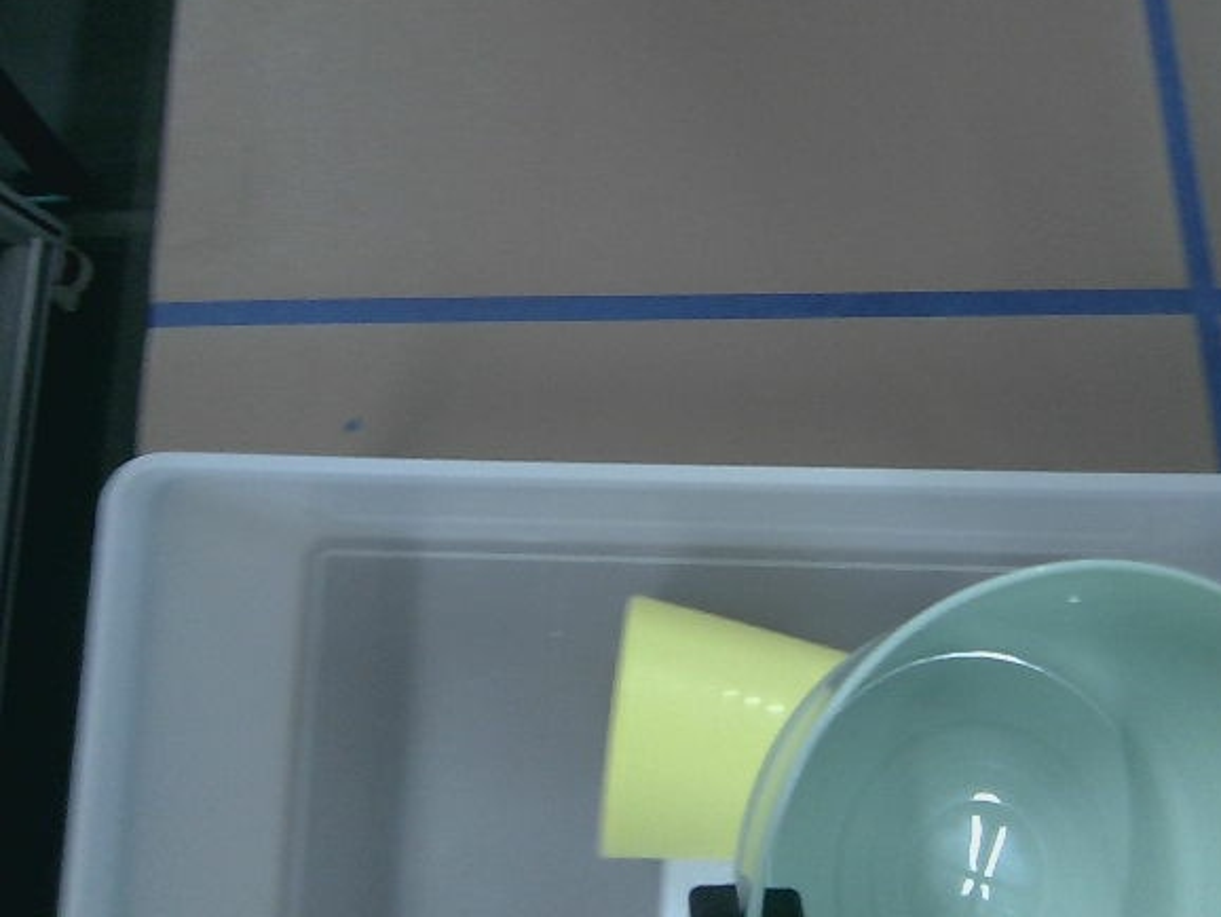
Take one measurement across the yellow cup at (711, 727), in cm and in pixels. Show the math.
True span ≈ 6.8 cm
Edges: (678, 861), (738, 621)
Span in pixels = √((738 − 678)² + (861 − 621)²) = 247 px
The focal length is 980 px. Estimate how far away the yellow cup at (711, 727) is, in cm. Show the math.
Distance from the camera = focal length × true span ÷ span in pixels = 980 × 6.8 ÷ 247 = 27.0 cm
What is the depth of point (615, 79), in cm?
39.1
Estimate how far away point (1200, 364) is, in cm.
36.2
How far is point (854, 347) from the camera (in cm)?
36.5
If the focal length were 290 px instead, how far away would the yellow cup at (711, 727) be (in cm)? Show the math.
Distance from the camera = focal length × true span ÷ span in pixels = 290 × 6.8 ÷ 247 = 8.0 cm
